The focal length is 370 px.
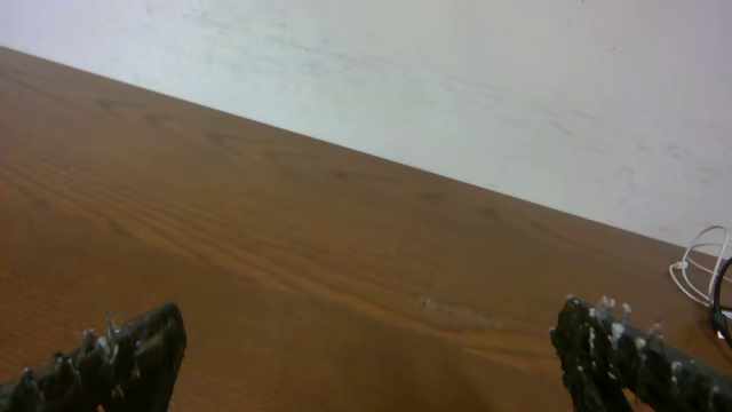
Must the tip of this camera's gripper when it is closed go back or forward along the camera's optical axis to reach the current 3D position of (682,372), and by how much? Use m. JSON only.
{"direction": "back", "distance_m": 0.033}

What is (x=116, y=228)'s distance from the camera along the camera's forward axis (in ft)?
1.167

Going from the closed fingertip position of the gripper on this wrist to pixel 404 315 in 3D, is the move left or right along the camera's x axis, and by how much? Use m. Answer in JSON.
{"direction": "right", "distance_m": 0.038}

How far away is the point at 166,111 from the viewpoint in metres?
0.614

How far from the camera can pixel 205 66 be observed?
0.631m

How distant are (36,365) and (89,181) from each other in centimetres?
23.7

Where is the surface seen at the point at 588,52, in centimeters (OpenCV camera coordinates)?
(30.5, -20.6, 49.7)

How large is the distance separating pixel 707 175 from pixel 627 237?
0.445ft

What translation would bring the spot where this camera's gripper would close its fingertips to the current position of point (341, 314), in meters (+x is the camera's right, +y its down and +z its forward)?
(-0.018, 0.061, 0.229)

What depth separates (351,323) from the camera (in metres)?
0.317

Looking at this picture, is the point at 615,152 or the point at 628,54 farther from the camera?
the point at 615,152

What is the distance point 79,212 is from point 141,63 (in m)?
0.406

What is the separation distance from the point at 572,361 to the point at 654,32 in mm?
564

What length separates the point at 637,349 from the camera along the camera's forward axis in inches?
2.74

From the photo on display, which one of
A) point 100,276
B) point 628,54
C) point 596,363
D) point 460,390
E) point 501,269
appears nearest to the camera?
point 596,363

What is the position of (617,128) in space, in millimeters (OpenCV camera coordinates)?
(368, -109, 532)

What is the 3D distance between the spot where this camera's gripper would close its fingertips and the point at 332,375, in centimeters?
20.1

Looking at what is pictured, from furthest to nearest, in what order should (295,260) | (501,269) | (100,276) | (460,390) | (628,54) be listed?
1. (628,54)
2. (501,269)
3. (295,260)
4. (100,276)
5. (460,390)

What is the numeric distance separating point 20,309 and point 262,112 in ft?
1.482

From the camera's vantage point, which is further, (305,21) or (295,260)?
(305,21)

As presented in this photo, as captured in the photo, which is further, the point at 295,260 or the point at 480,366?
the point at 295,260

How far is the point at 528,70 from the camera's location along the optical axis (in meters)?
0.523

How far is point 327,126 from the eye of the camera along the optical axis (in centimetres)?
63.0

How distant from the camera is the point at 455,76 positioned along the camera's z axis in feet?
1.799

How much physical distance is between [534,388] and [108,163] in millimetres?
515

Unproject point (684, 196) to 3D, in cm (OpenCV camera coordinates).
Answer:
(48.5, -1.2, 55.4)

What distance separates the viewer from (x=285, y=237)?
0.398m
